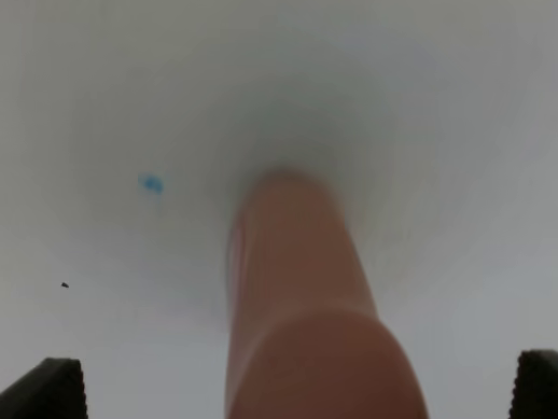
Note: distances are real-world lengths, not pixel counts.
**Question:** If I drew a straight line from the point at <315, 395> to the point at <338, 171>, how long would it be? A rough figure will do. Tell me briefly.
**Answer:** roughly 0.09 m

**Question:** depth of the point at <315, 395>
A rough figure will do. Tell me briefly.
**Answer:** Maybe 0.09 m.

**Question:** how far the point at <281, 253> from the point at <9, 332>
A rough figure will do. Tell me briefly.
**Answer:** ~0.09 m

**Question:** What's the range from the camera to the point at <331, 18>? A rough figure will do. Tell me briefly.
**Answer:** That's 0.15 m.

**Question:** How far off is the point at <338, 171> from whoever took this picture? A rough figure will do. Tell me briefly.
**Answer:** Close to 0.17 m.

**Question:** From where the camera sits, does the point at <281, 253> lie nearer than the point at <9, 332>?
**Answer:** Yes

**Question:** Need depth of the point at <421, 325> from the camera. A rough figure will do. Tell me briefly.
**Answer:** Depth: 0.18 m.

